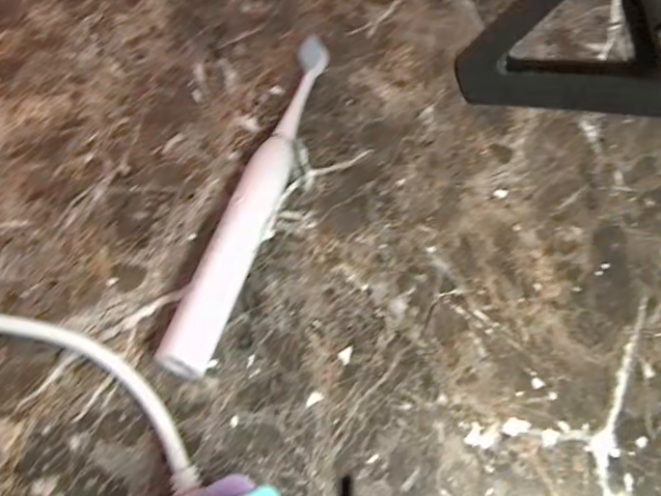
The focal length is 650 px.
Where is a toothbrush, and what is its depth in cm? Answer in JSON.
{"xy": [210, 296], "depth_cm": 32.2}
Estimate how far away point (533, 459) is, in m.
0.347
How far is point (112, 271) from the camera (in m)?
0.337
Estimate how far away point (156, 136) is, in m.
0.379
